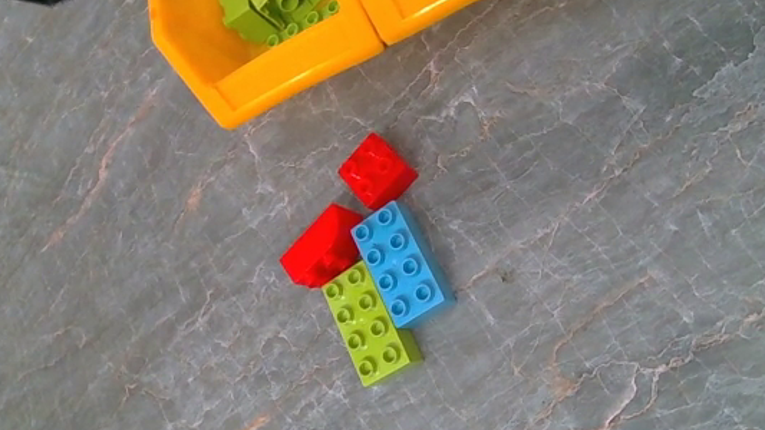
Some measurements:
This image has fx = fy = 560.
How big is the lime green lego located at (382, 350) along its longest side?
(1) 3.7 cm
(2) 6.2 cm

2

What is the true 3D distance from the light blue brick located at (414, 287) to the lime green lego located at (382, 350)?
(1) 3.8 cm
(2) 5.7 cm

1

Please work out how wide the light blue brick located at (414, 287) is.
(1) 3.3 cm
(2) 5.4 cm

1

Roughly how long would you say the light blue brick located at (414, 287) is?
(1) 1.8 cm
(2) 12.2 cm
(3) 6.4 cm
(4) 3.4 cm

3

What depth does the camera see the lime green lego located at (382, 350) at?
(1) 29.9 cm
(2) 15.9 cm
(3) 56.4 cm

1

